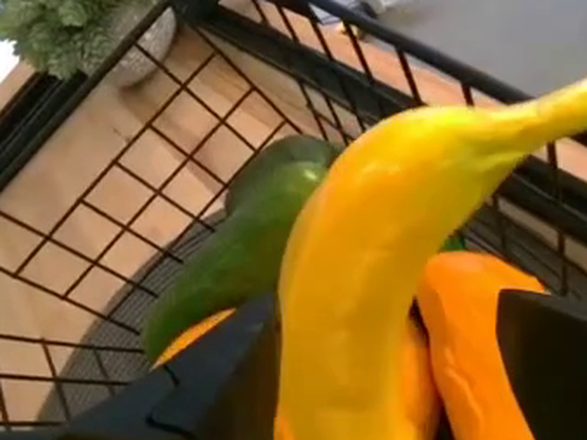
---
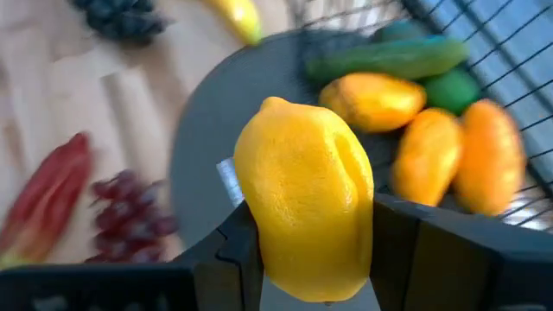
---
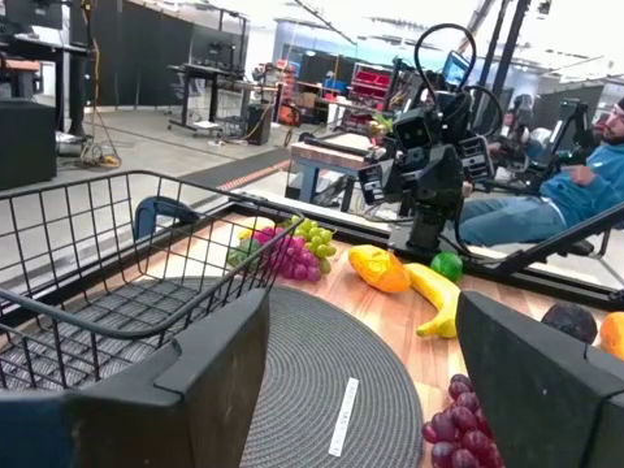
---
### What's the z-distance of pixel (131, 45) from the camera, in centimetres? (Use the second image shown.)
roughly 33.8 cm

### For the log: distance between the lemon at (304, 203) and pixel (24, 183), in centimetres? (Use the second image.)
roughly 32.1 cm

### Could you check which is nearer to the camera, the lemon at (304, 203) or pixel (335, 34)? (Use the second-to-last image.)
the lemon at (304, 203)

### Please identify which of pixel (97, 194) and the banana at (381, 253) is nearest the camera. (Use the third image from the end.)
the banana at (381, 253)

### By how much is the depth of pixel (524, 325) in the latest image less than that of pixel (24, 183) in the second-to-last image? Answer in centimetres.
19.1 cm

